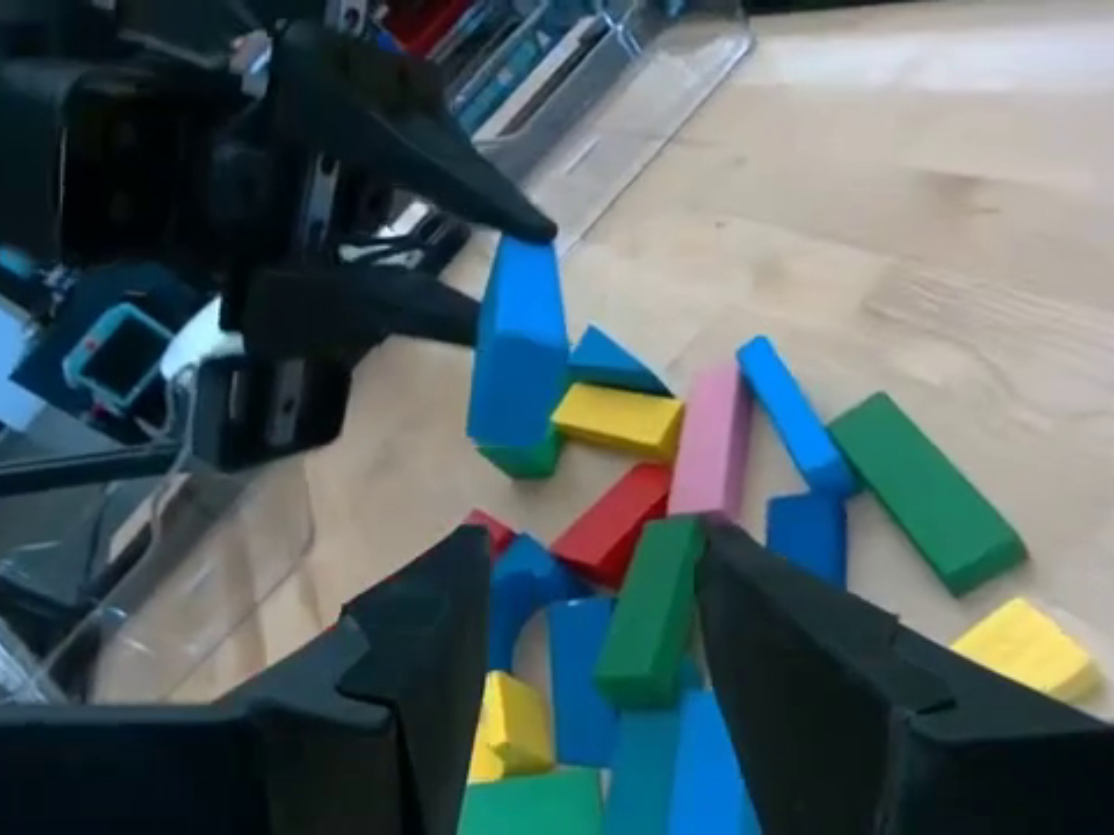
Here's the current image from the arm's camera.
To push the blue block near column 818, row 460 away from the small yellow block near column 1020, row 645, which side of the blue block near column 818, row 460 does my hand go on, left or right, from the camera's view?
Right.
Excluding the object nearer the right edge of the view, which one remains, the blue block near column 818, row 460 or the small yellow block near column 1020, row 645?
The blue block.
